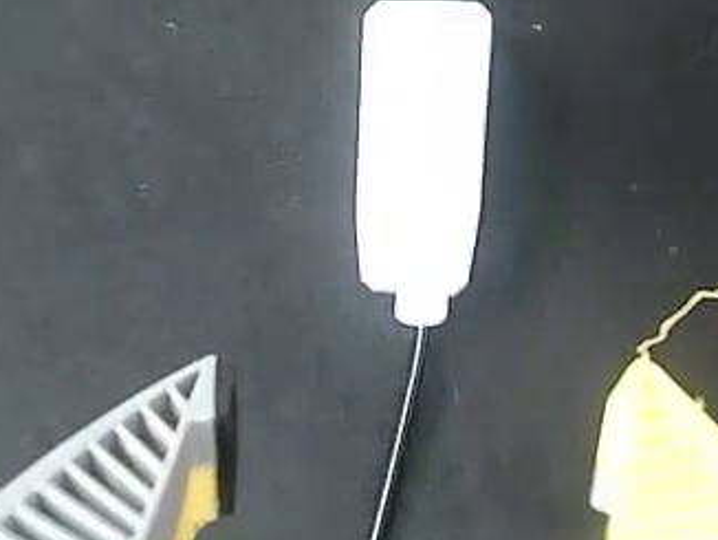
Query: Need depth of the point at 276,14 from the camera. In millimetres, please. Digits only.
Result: 205
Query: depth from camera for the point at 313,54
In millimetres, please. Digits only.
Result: 204
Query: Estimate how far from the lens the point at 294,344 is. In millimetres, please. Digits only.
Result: 206
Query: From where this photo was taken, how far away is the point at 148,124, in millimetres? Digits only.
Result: 208
